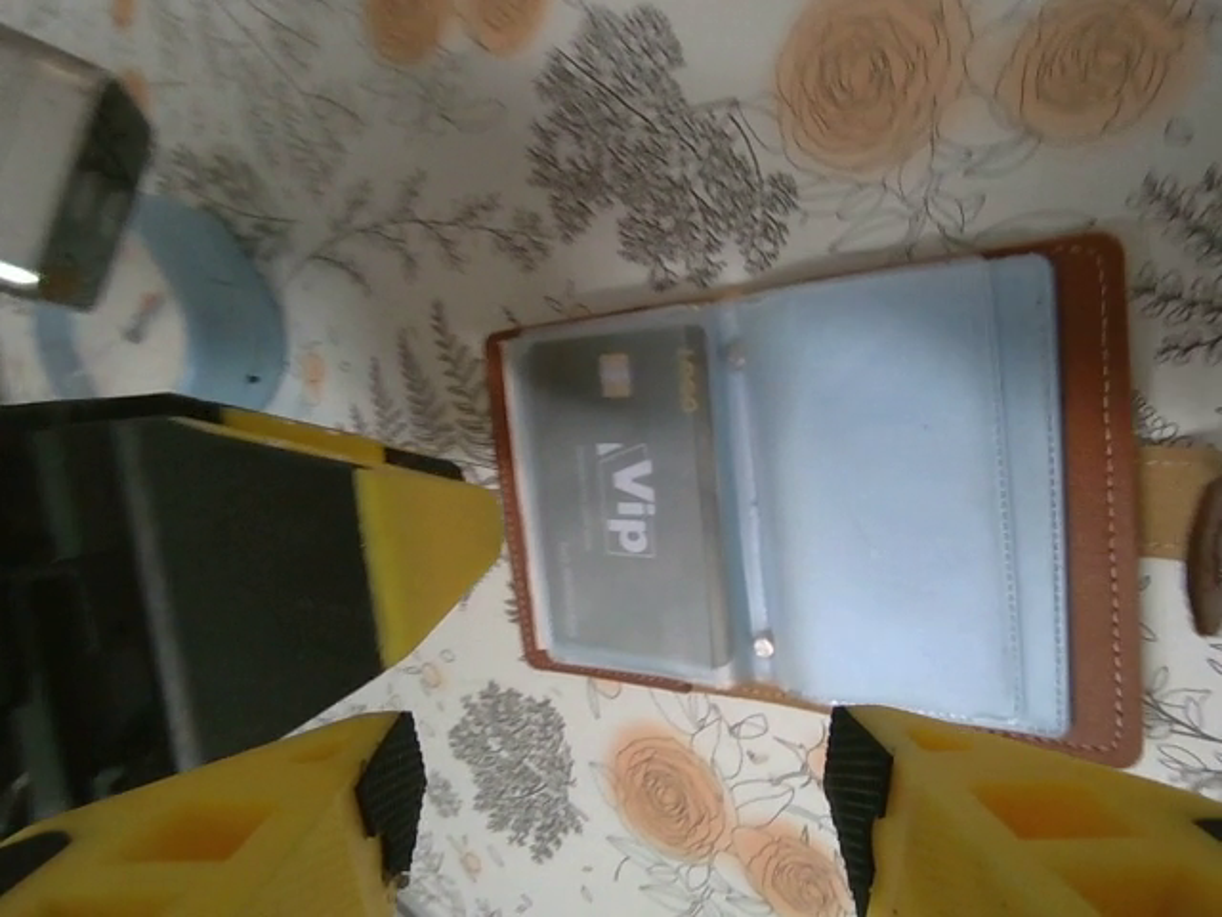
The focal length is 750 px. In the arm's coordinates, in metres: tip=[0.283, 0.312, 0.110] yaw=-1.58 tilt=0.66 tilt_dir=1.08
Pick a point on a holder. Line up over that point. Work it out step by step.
Holder: pixel (821, 497)
Going straight down, the gripper lands at: (847, 565)
Error right in the picture ~ -0.006 m
Error up in the picture ~ 0.015 m
Picture right, in the arm's axes = (cos(yaw), sin(yaw)) = (cos(-1.58), sin(-1.58)) = (-0.009, -1.000)
Picture up, in the arm's axes = (-sin(yaw), cos(yaw)) = (1.000, -0.009)
Move = error right * picture right + error up * picture up = -0.006 * (-0.009, -1.000) + 0.015 * (1.000, -0.009) = (0.015, 0.006) m
Target = tip + move = (0.283, 0.312) + (0.015, 0.006) = (0.298, 0.318) m
Length of the move = sqrt(0.015**2 + 0.006**2) = 0.016 m
Lined up to begin with (within 0.02 m)? 0.016 < 0.02, so yes
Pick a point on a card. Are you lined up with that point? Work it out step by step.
Card: pixel (621, 505)
Going straight down, the gripper lands at: (847, 565)
Error right in the picture ~ -0.060 m
Error up in the picture ~ 0.007 m
Picture right, in the arm's axes = (cos(yaw), sin(yaw)) = (cos(-1.58), sin(-1.58)) = (-0.009, -1.000)
Picture up, in the arm's axes = (-sin(yaw), cos(yaw)) = (1.000, -0.009)
Move = error right * picture right + error up * picture up = -0.060 * (-0.009, -1.000) + 0.007 * (1.000, -0.009) = (0.008, 0.060) m
Target = tip + move = (0.283, 0.312) + (0.008, 0.060) = (0.291, 0.372) m
Length of the move = sqrt(0.008**2 + 0.060**2) = 0.061 m
Lined up (within 0.02 m)? 0.061 >= 0.02, so no
